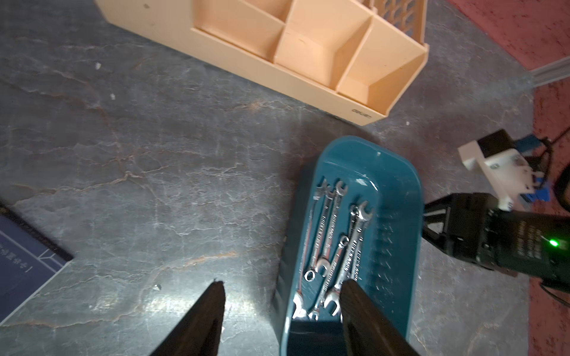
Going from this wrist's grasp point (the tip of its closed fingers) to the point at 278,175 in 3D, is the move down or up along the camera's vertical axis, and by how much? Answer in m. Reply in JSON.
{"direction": "up", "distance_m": 0.052}

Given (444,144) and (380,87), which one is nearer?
(380,87)

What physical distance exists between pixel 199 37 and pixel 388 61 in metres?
0.224

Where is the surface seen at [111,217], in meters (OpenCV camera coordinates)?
(-0.163, 0.036, 0.190)

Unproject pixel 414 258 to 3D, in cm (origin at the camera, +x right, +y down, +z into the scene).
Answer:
(16.3, 9.4, 24.7)

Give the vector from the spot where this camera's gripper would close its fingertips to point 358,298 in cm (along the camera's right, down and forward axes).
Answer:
(2.9, -0.6, -1.7)

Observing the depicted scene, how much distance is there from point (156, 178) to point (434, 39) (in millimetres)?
534

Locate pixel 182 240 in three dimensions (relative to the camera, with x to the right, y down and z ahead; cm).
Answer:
(-10.6, 6.3, 21.0)

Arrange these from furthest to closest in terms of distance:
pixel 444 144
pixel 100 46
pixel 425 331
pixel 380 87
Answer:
pixel 444 144 → pixel 425 331 → pixel 380 87 → pixel 100 46

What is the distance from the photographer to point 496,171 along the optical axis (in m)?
0.229

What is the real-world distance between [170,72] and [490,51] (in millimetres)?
685

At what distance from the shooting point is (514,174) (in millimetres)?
221

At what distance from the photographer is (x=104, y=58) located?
0.195 metres

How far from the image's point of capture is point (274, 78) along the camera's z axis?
0.229 m

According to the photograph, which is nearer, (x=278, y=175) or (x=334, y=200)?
(x=278, y=175)

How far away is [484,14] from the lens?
1.519 feet

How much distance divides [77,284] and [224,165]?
0.537 feet

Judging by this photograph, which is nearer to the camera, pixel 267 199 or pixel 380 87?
pixel 267 199

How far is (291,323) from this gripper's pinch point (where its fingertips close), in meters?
0.187

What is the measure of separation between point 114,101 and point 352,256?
1.085ft

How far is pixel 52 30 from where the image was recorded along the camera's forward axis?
0.598 feet

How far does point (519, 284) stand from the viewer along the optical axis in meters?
0.455

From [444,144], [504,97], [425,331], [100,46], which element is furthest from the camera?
[504,97]

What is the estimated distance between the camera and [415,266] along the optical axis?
24.3cm

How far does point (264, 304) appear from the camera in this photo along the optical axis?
0.238 metres

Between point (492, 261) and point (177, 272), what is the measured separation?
32.0 centimetres

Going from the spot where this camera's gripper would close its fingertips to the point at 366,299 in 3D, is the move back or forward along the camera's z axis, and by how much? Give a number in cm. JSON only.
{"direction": "back", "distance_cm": 1.7}
